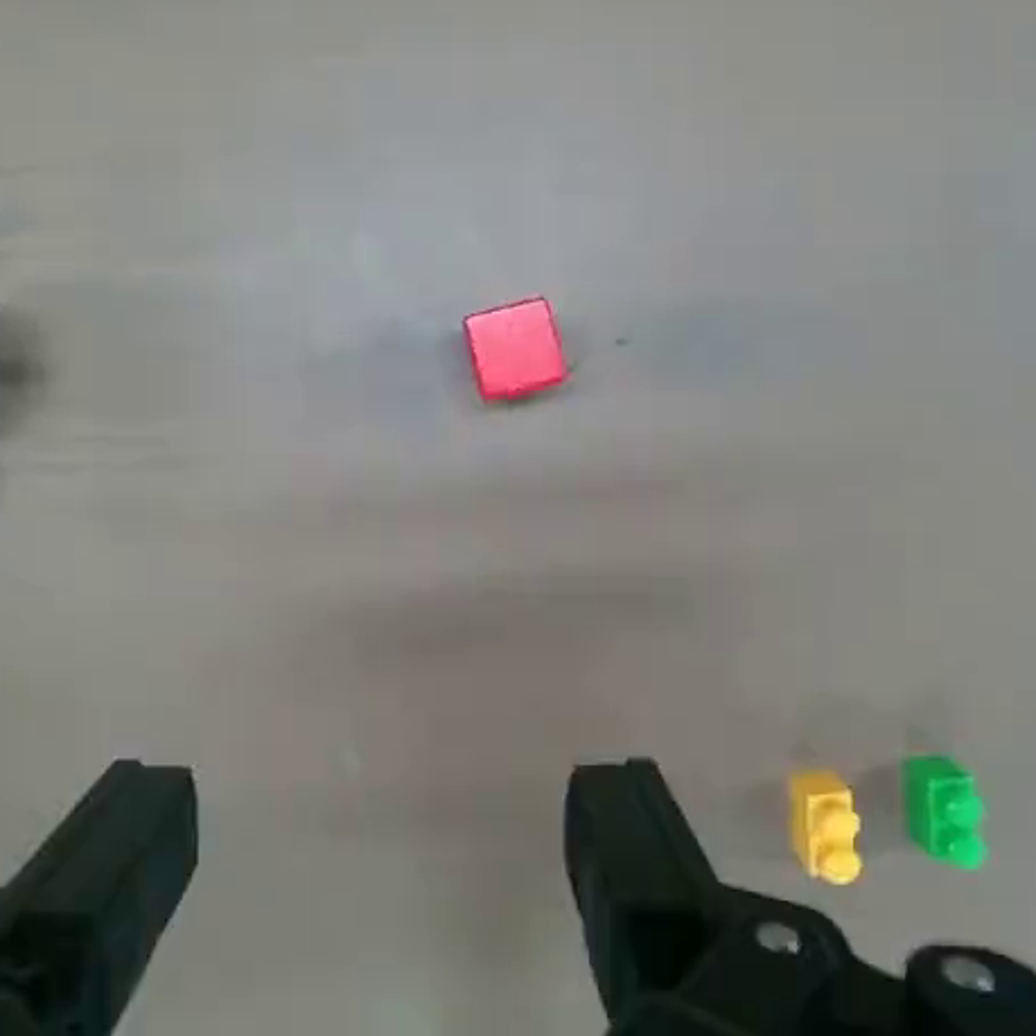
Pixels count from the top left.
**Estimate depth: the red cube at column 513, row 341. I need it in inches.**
19.4 inches

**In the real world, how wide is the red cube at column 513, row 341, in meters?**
0.049 meters

